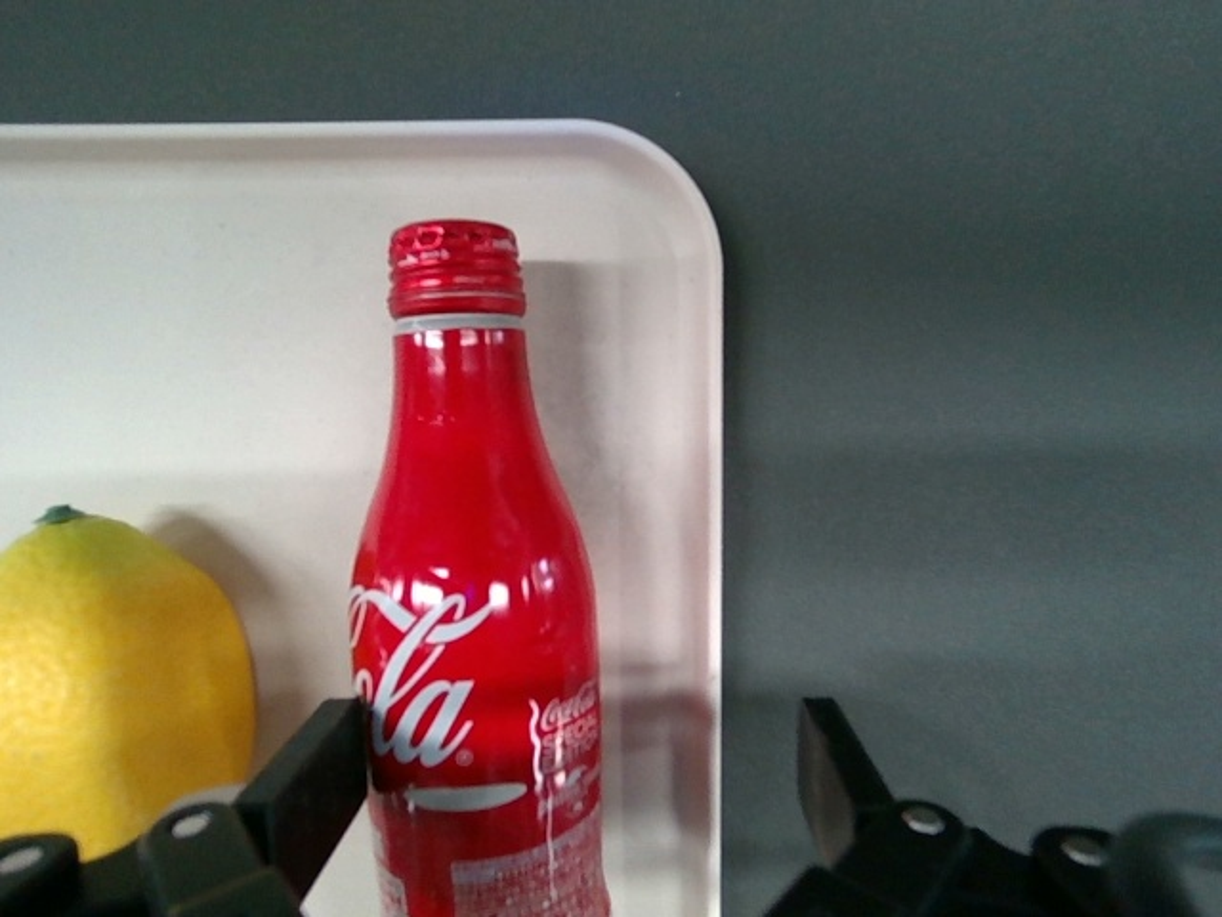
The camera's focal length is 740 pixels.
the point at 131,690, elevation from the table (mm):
44
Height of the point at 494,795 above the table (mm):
57
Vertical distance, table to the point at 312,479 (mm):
0
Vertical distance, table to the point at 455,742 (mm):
58
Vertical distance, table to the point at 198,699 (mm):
30
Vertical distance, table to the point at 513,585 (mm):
55
